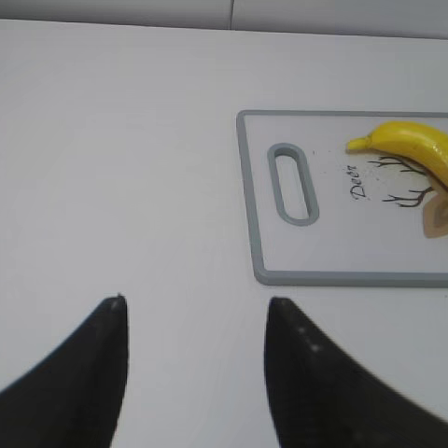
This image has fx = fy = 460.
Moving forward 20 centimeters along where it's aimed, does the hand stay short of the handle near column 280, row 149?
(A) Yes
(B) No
A
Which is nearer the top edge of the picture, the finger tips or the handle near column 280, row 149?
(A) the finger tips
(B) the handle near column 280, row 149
B
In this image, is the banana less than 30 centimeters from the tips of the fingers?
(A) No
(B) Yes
A
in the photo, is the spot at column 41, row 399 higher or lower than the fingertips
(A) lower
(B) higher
A
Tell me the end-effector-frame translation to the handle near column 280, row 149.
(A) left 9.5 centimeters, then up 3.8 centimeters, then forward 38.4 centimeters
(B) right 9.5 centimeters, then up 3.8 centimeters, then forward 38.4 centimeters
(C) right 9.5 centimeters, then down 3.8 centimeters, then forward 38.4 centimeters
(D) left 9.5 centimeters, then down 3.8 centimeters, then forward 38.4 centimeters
C
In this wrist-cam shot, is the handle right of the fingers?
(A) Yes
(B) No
A
